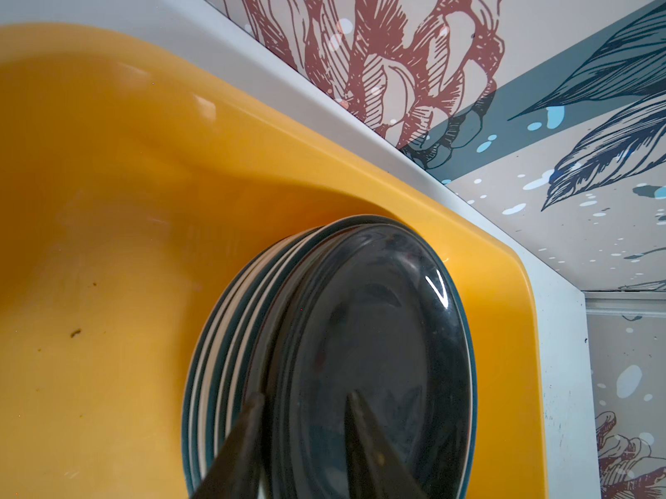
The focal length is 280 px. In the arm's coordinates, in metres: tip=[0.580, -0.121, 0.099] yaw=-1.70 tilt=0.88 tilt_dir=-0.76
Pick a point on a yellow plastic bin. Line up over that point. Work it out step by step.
Yellow plastic bin: at (85, 257)
Where the gripper would land: (292, 401)
Gap right in the picture ≈ -0.065 m
Gap up in the picture ≈ 0.051 m
Picture right, in the arm's axes = (cos(yaw), sin(yaw)) = (cos(-1.70), sin(-1.70)) = (-0.129, -0.992)
Picture up, in the arm's axes = (-sin(yaw), cos(yaw)) = (0.992, -0.129)
Move = gap right × picture right + gap up × picture up = -0.065 × (-0.129, -0.992) + 0.051 × (0.992, -0.129) = (0.059, 0.058) m
New position = tip + move = (0.580, -0.121) + (0.059, 0.058) = (0.639, -0.063) m
Distance to move = √(0.059² + 0.058²) = 0.083 m
Lined up already (within 0.02 m)? 0.083 ≥ 0.02, so no
